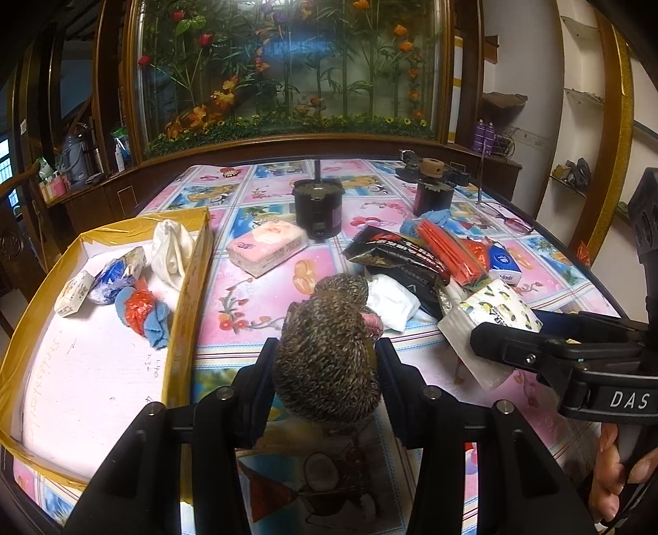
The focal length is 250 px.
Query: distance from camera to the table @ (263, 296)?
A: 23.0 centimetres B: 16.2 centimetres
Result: A: 23.0 centimetres
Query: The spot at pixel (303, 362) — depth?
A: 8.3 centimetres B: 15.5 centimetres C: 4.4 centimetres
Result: A: 8.3 centimetres
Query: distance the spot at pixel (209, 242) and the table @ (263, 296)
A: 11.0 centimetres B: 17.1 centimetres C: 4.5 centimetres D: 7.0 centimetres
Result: A: 11.0 centimetres
